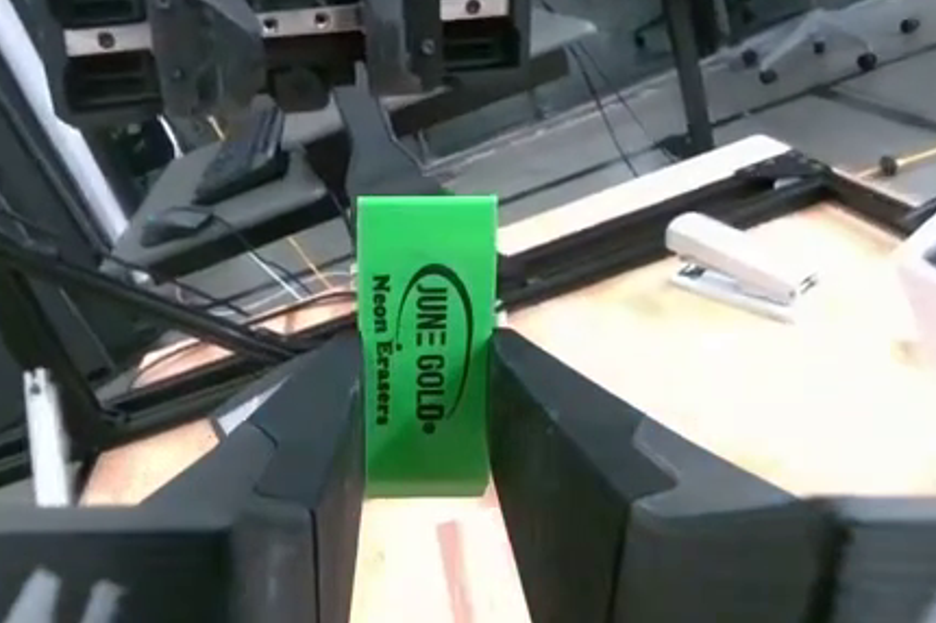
Query: What's the depth of the green eraser in this frame?
Result: Approx. 103 millimetres
Query: How wide does the hand have to open to take the green eraser?
Result: Approx. 18 millimetres
Query: Looking at this picture, how long is the green eraser?
Result: Approx. 44 millimetres
